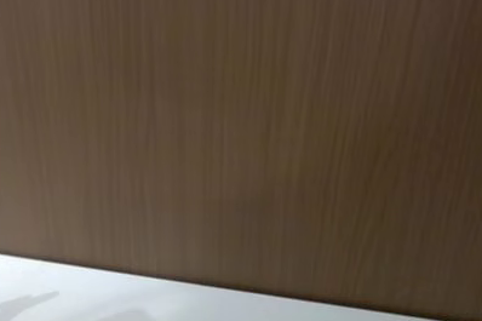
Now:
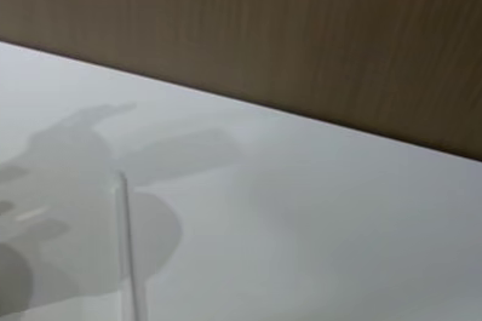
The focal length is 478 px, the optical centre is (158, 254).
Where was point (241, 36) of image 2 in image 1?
[148, 223]
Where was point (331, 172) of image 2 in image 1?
out of view
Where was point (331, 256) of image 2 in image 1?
out of view
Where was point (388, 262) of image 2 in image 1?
out of view
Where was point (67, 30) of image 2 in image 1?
out of view
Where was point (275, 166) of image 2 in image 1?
out of view
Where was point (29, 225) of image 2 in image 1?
out of view
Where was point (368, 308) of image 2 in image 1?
out of view
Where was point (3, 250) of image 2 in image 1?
out of view
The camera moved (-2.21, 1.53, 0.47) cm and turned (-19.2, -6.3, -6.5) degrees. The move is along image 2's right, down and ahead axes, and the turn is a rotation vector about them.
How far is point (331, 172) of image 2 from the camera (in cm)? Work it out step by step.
Same point in image 1: out of view, so can't triangulate
Estimated depth ≈ 37.7 cm
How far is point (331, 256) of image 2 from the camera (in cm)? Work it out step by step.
Same point in image 1: out of view, so can't triangulate
Estimated depth ≈ 31.5 cm
